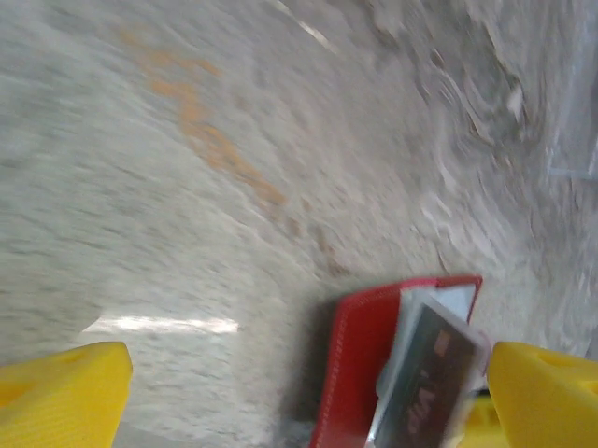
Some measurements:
- the dark lettered card at (432,369) camera range (centimeters): 17.7
- range to pixel (202,424) (centimeters): 13.8
- pixel (437,202) observed depth (centimeters): 20.2
